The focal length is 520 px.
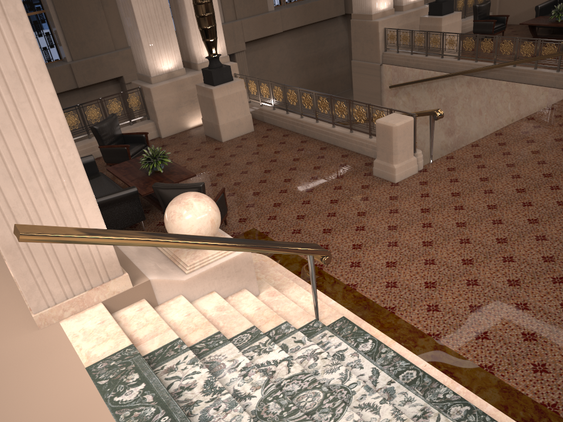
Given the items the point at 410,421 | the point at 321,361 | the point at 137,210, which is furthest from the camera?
the point at 137,210

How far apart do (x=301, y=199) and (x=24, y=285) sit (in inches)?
167

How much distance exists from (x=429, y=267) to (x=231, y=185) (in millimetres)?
3617

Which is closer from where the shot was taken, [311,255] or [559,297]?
[311,255]

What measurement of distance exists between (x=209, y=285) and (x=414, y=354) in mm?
1867

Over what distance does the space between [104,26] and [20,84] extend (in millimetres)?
13997

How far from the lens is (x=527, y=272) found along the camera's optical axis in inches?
201

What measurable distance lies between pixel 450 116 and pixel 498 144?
4.27m

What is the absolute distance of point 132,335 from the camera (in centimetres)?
374

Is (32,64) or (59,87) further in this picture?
(59,87)

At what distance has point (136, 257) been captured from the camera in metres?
4.53

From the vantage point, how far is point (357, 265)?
5620mm

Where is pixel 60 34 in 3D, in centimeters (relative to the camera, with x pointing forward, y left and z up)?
(1542, 628, 496)

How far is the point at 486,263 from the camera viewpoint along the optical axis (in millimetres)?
5337

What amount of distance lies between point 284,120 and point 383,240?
4.53m

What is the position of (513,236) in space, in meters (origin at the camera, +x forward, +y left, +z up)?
(5.70, -2.56, -0.28)

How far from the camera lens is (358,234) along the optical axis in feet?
20.3

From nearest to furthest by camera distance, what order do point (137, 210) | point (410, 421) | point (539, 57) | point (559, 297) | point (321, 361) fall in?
point (410, 421)
point (321, 361)
point (559, 297)
point (137, 210)
point (539, 57)

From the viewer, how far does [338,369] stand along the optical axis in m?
3.66

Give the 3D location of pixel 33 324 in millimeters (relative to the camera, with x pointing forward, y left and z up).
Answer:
(3802, 1859, -844)

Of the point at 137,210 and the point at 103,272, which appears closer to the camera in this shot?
the point at 103,272

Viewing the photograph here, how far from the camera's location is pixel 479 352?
423cm

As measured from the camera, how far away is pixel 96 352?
11.2 feet
